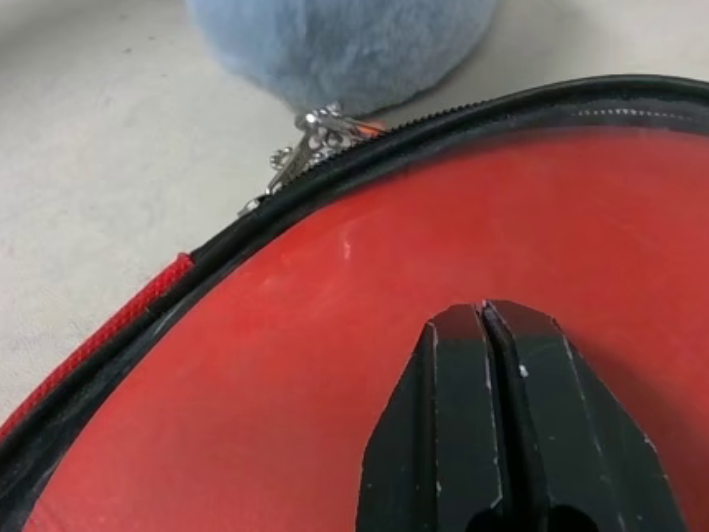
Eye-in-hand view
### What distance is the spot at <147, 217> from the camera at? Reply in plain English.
The distance from the camera to the spot at <147, 217> is 17.3 centimeters.

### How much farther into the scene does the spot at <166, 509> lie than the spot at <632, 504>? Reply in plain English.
Seen from the camera, the spot at <166, 509> lies further off than the spot at <632, 504> by about 4.8 centimeters.

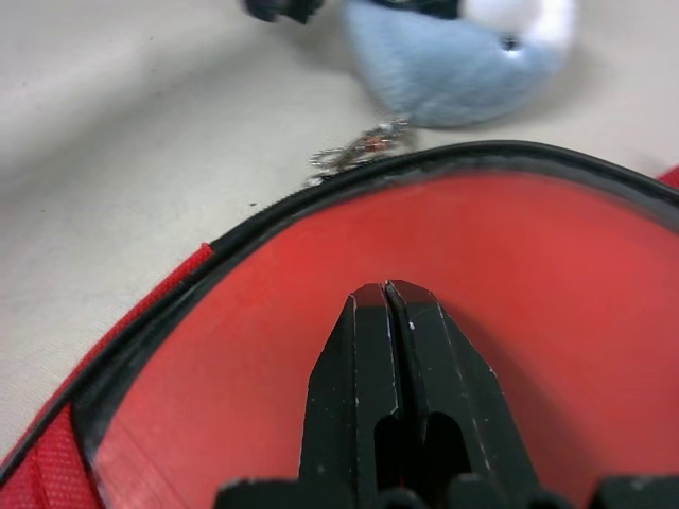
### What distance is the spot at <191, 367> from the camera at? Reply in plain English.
The distance from the camera to the spot at <191, 367> is 10.0 centimeters.

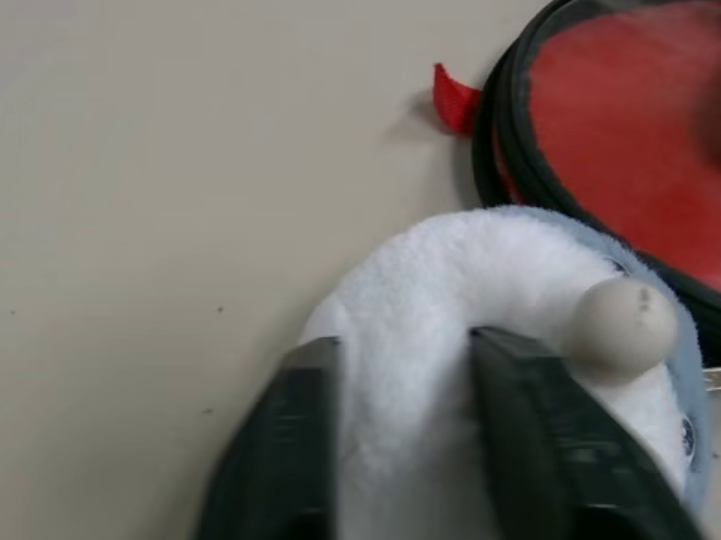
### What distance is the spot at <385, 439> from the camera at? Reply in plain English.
The distance from the camera to the spot at <385, 439> is 9.2 centimeters.

